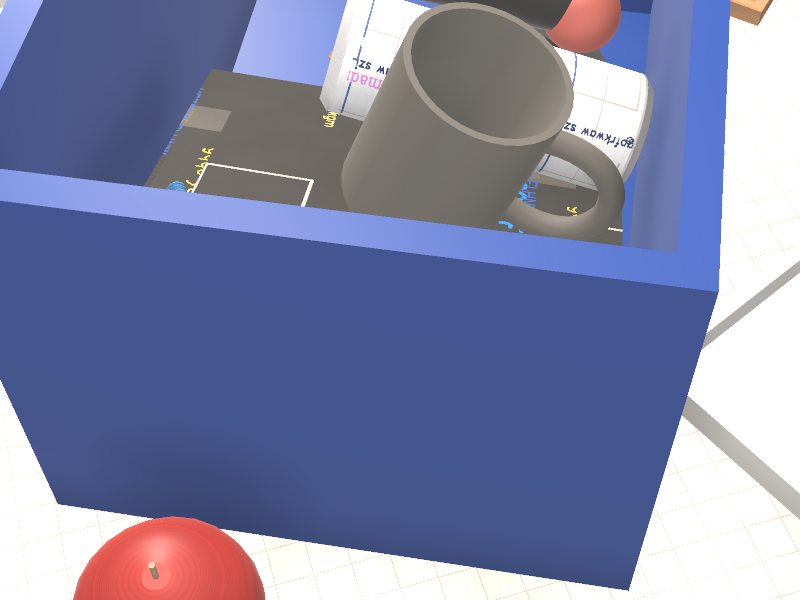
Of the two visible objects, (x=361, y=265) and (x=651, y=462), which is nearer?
(x=361, y=265)

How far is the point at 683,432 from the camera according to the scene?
638 millimetres

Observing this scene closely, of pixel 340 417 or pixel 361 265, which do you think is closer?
pixel 361 265

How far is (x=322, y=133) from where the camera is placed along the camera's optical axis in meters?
0.608

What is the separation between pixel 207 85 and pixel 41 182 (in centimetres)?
20.4

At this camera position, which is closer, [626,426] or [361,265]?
[361,265]

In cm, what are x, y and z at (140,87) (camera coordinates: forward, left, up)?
(61.8, 11.8, 9.7)

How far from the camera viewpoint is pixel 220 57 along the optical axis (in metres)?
0.748

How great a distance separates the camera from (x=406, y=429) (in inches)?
20.14

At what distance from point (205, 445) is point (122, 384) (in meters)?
0.048

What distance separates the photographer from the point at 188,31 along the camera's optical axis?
2.235 feet

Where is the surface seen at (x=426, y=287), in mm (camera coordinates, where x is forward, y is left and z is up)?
(437, -9, 4)

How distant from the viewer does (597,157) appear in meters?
0.492

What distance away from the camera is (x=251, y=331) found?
47.5cm

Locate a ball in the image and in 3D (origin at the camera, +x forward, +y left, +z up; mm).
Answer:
[587, 25], at (718, -99, 146)

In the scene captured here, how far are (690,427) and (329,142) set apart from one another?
216mm

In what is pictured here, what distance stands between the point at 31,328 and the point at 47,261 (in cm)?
4.7

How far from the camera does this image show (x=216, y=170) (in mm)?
569
